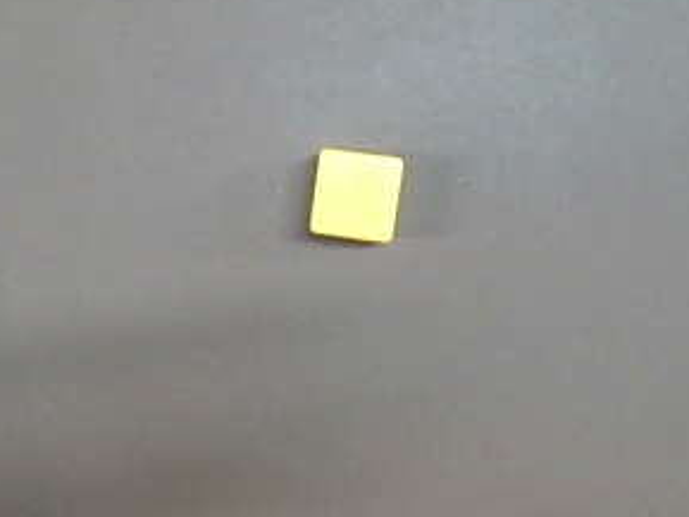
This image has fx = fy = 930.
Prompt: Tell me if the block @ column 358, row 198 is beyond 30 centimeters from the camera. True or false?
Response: true

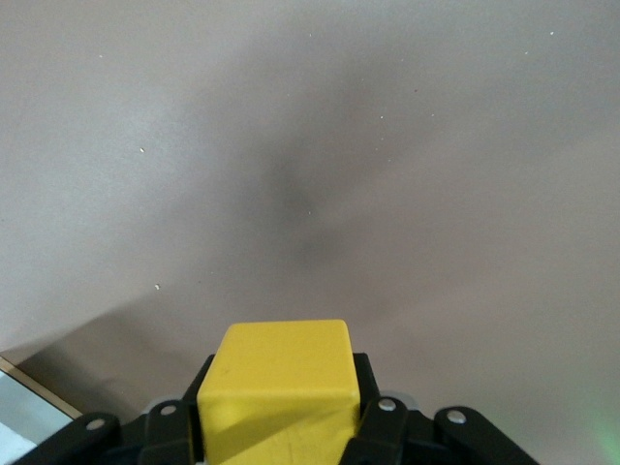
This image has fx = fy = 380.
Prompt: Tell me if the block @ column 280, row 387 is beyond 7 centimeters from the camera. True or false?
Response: true

